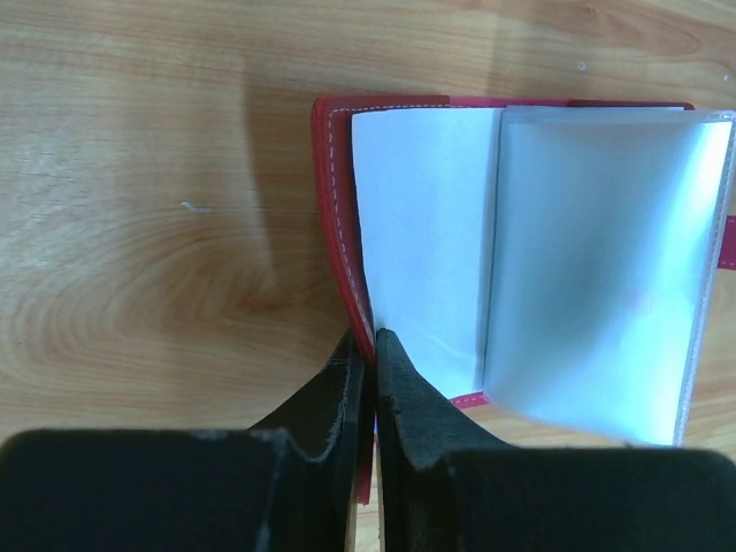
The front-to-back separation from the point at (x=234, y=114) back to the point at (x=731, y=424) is one hundred twenty-five millimetres.
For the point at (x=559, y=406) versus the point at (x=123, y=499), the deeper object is the point at (x=559, y=406).
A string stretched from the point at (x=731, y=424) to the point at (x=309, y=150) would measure two hundred fifty-eight millimetres.
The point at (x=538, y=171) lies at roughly one hundred forty-nine millimetres from the camera.
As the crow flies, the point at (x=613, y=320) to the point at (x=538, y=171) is fifty millimetres.
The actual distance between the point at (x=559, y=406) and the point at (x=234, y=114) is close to one hundred thirty millimetres.
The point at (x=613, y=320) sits one hundred forty-seven millimetres from the camera.
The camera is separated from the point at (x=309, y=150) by one hundred thirty-three millimetres.
